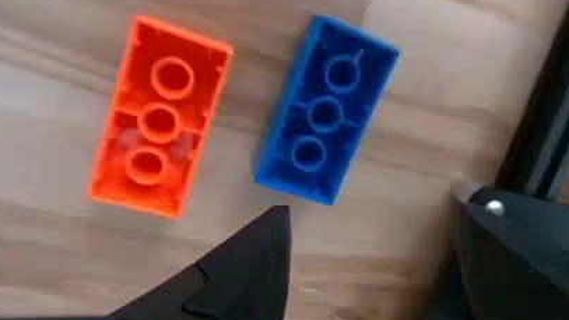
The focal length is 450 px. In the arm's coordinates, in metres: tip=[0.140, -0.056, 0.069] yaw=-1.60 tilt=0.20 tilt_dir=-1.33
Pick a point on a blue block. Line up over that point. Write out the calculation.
Blue block: pixel (344, 64)
Where the gripper would land: (330, 140)
Offset right in the picture ≈ 0.006 m
Offset up in the picture ≈ 0.028 m
Picture right, in the arm's axes = (cos(yaw), sin(yaw)) = (cos(-1.60), sin(-1.60)) = (-0.029, -1.000)
Picture up, in the arm's axes = (-sin(yaw), cos(yaw)) = (1.000, -0.029)
Move = offset right · picture right + offset up · picture up = 0.006 · (-0.029, -1.000) + 0.028 · (1.000, -0.029) = (0.028, -0.007) m
Goal = tip + move = (0.140, -0.056) + (0.028, -0.007) = (0.168, -0.063) m
Distance to move = √(0.028² + (-0.007)²) = 0.029 m
Lined up before moving (within 0.02 m)? 0.029 ≥ 0.02, so no
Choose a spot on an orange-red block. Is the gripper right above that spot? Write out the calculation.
Orange-red block: pixel (176, 62)
Where the gripper would land: (330, 140)
Offset right in the picture ≈ -0.052 m
Offset up in the picture ≈ 0.031 m
Picture right, in the arm's axes = (cos(yaw), sin(yaw)) = (cos(-1.60), sin(-1.60)) = (-0.029, -1.000)
Picture up, in the arm's axes = (-sin(yaw), cos(yaw)) = (1.000, -0.029)
Move = offset right · picture right + offset up · picture up = -0.052 · (-0.029, -1.000) + 0.031 · (1.000, -0.029) = (0.033, 0.051) m
Goal = tip + move = (0.140, -0.056) + (0.033, 0.051) = (0.173, -0.005) m
Distance to move = √(0.033² + 0.051²) = 0.061 m
Lined up (within 0.02 m)? 0.061 ≥ 0.02, so no
